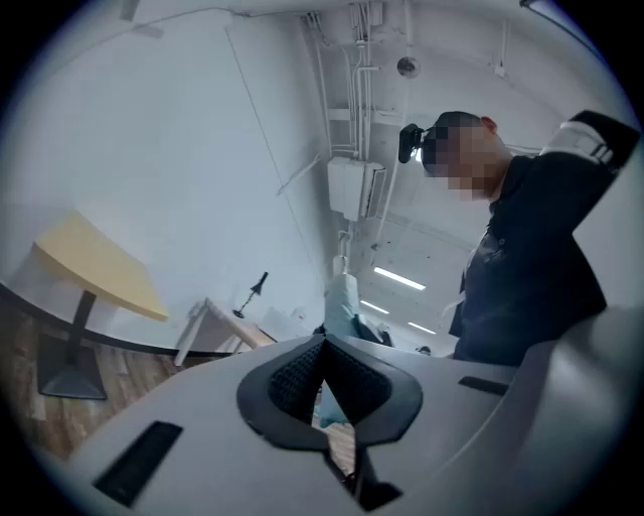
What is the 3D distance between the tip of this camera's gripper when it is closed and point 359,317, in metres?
0.157

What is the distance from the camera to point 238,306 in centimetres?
172.7

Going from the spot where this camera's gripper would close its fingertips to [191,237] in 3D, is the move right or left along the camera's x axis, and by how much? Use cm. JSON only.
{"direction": "left", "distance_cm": 101.7}

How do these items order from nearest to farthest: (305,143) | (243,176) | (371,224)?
(243,176) < (305,143) < (371,224)

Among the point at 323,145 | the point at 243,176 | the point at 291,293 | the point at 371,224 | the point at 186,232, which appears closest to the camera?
the point at 186,232

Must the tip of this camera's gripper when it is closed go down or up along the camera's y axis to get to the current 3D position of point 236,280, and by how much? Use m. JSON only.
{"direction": "down", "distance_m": 0.204}

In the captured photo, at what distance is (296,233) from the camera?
7.662ft

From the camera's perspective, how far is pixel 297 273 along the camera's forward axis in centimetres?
286.0

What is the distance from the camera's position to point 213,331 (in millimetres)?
1440

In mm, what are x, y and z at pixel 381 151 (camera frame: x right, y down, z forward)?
(885, -1564, 1890)

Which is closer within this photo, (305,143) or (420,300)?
(305,143)

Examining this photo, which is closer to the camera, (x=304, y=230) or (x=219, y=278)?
(x=219, y=278)

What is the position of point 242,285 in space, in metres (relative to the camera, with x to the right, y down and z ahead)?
(-0.942, 0.331, 1.663)

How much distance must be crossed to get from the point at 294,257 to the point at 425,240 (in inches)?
112.02

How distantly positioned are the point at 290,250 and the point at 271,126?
1.661m

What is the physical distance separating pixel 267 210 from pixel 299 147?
87.1 cm

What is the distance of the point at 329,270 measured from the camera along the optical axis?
481.7cm

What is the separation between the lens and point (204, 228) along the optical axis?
1.042 m

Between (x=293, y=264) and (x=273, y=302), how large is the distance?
740 millimetres

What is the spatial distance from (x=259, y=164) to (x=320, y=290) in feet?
12.905

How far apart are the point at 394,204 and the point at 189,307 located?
332.5cm

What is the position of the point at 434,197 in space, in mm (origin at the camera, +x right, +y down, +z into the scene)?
(1825, -987, 2046)

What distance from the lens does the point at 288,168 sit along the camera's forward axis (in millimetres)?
1604

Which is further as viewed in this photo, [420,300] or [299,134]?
[420,300]

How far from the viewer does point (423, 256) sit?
11.259 feet

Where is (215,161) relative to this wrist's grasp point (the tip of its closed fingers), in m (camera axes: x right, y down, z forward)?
(-0.805, -0.777, 0.786)

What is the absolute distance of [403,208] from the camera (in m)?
2.576
